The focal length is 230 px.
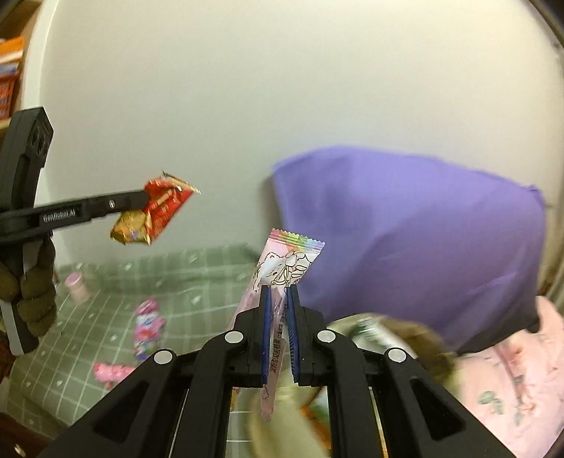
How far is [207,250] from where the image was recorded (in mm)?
443

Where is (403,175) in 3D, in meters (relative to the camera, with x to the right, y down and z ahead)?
(0.219, -0.099, 0.366)

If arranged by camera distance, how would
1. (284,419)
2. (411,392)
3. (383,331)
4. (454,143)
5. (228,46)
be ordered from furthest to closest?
1. (454,143)
2. (228,46)
3. (383,331)
4. (284,419)
5. (411,392)

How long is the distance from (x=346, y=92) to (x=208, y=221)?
375mm

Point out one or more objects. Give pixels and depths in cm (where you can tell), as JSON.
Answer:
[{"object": "purple pillow", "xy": [417, 231], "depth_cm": 34.5}, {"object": "pink toy", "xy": [112, 371], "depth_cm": 24.8}, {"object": "long pink candy wrapper", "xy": [289, 261], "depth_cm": 13.7}, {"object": "pink printed wrapper", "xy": [147, 331], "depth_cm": 36.1}, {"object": "small pink jar", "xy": [76, 286]}, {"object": "green checked bedspread", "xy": [91, 342]}]

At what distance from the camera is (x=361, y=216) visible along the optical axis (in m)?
0.353

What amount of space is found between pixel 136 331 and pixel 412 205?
22.44 inches

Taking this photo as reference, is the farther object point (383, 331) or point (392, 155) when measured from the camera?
point (392, 155)

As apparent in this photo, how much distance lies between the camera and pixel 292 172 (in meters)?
0.380

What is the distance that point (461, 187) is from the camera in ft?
1.229

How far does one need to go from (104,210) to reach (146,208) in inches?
1.88

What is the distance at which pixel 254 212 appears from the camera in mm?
457

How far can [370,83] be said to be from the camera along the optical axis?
354 millimetres

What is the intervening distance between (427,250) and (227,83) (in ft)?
1.517

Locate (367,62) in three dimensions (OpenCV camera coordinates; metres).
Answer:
(0.166, -0.323, 0.333)

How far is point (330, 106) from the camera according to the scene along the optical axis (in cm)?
37.4

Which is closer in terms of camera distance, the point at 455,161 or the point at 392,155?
the point at 392,155

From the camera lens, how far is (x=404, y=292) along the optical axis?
37.4 cm
